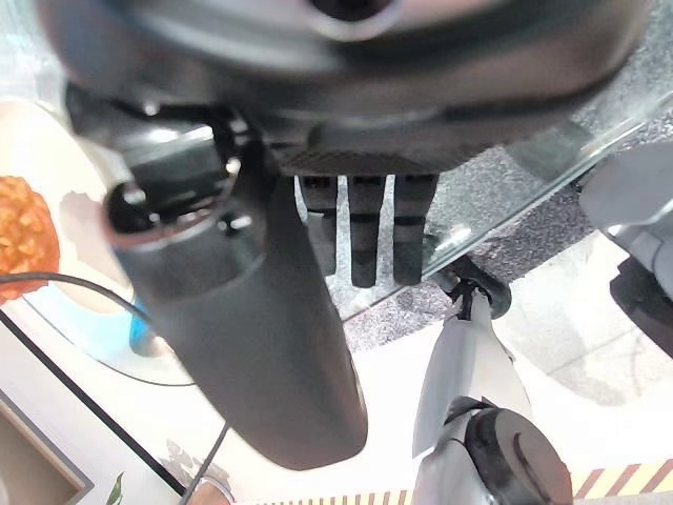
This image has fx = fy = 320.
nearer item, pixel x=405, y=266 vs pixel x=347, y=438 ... pixel x=347, y=438
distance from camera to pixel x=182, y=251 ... 50 mm
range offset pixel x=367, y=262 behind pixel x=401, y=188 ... 40 mm
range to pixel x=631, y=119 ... 172 mm
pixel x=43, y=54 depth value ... 239 mm
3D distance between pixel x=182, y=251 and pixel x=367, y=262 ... 112 mm
